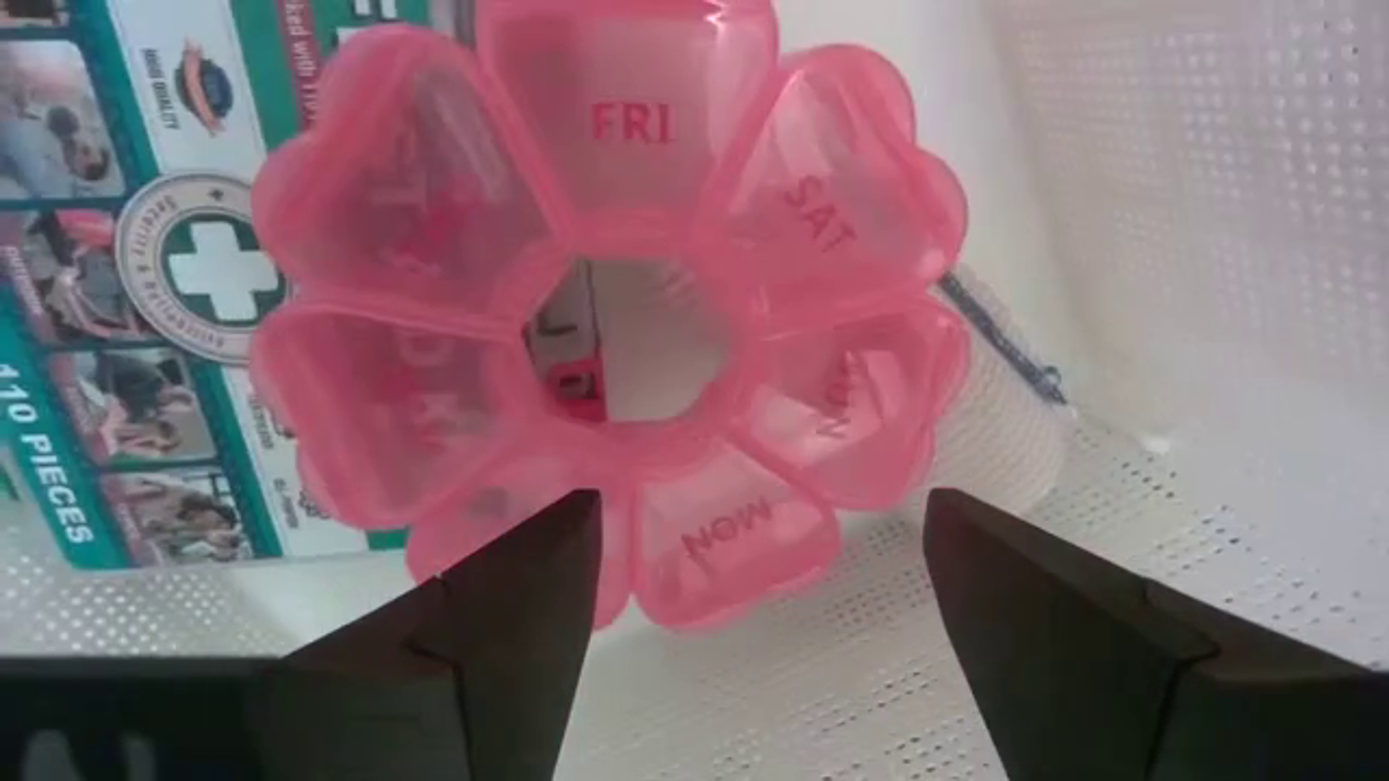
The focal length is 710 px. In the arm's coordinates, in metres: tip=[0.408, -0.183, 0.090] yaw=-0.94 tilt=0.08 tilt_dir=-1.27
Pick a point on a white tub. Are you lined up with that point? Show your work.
White tub: pixel (1216, 239)
Spot straight below the gripper: (742, 446)
Error right in the picture ≈ 0.111 m
Error up in the picture ≈ 0.032 m
Picture right, in the arm's axes = (cos(yaw), sin(yaw)) = (cos(-0.94), sin(-0.94)) = (0.590, -0.808)
Picture up, in the arm's axes = (-sin(yaw), cos(yaw)) = (0.808, 0.590)
Move = error right * picture right + error up * picture up = 0.111 * (0.590, -0.808) + 0.032 * (0.808, 0.590) = (0.091, -0.071) m
Target = tip + move = (0.408, -0.183) + (0.091, -0.071) = (0.499, -0.254) m
Length of the move = sqrt(0.091^2 + (-0.071)^2) = 0.115 m
Lined up (within 0.02 m)? 0.115 >= 0.02, so no
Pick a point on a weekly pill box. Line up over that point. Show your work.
Weekly pill box: pixel (615, 315)
Spot straight below the gripper: (742, 446)
Error right in the picture ≈ -0.023 m
Error up in the picture ≈ 0.016 m
Picture right, in the arm's axes = (cos(yaw), sin(yaw)) = (cos(-0.94), sin(-0.94)) = (0.590, -0.808)
Picture up, in the arm's axes = (-sin(yaw), cos(yaw)) = (0.808, 0.590)
Move = error right * picture right + error up * picture up = -0.023 * (0.590, -0.808) + 0.016 * (0.808, 0.590) = (-0.001, 0.028) m
Target = tip + move = (0.408, -0.183) + (-0.001, 0.028) = (0.407, -0.155) m
Length of the move = sqrt((-0.001)^2 + 0.028^2) = 0.028 m
Lined up already (within 0.02 m)? 0.028 >= 0.02, so no
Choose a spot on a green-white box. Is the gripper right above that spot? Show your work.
Green-white box: pixel (150, 326)
Spot straight below the gripper: (742, 446)
Error right in the picture ≈ -0.111 m
Error up in the picture ≈ 0.021 m
Picture right, in the arm's axes = (cos(yaw), sin(yaw)) = (cos(-0.94), sin(-0.94)) = (0.590, -0.808)
Picture up, in the arm's axes = (-sin(yaw), cos(yaw)) = (0.808, 0.590)
Move = error right * picture right + error up * picture up = -0.111 * (0.590, -0.808) + 0.021 * (0.808, 0.590) = (-0.049, 0.102) m
Target = tip + move = (0.408, -0.183) + (-0.049, 0.102) = (0.359, -0.081) m
Length of the move = sqrt((-0.049)^2 + 0.102^2) = 0.113 m
Lined up (within 0.02 m)? 0.113 >= 0.02, so no
